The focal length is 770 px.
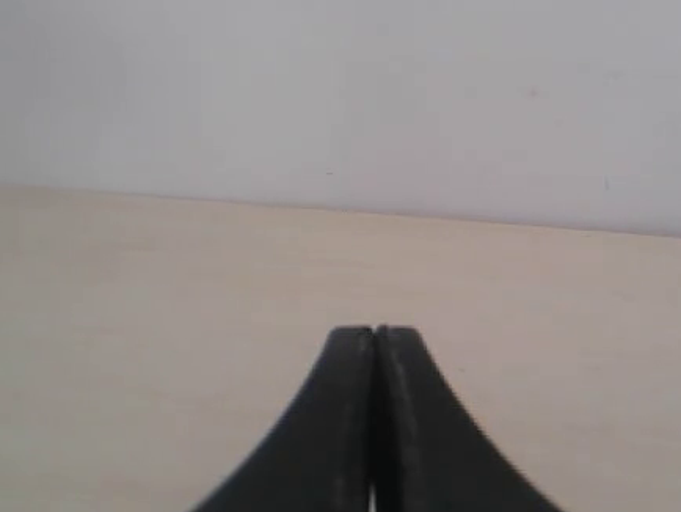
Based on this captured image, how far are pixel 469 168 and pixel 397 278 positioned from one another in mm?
145

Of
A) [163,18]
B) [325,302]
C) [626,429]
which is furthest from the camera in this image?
[163,18]

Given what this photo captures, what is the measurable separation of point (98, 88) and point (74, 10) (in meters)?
0.070

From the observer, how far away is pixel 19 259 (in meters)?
0.616

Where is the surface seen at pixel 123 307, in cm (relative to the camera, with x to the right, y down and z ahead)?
(-15.4, 3.5, 56.5)

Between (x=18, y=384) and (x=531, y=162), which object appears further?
(x=531, y=162)

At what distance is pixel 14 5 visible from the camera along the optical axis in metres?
0.636

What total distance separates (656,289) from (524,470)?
0.843 ft

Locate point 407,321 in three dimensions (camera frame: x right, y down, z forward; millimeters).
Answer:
(48, 47, 565)

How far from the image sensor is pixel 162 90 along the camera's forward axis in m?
0.671

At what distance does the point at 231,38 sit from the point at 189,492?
1.232 ft

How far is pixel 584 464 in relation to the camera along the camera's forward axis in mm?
446

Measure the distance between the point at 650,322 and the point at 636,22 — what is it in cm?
24.1

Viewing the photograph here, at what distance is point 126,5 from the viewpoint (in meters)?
0.629

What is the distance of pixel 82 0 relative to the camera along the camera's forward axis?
24.78 inches

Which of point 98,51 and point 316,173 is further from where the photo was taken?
point 316,173

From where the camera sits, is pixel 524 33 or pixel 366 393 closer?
pixel 366 393

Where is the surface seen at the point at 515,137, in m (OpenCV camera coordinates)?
(0.155, -0.105, 0.674)

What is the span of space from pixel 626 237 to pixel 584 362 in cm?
22.1

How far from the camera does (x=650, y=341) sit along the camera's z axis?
0.557 m

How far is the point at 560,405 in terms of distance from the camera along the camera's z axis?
0.489 meters

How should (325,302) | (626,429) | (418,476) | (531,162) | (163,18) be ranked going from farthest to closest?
(531,162)
(163,18)
(325,302)
(626,429)
(418,476)

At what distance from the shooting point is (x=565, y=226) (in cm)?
72.3
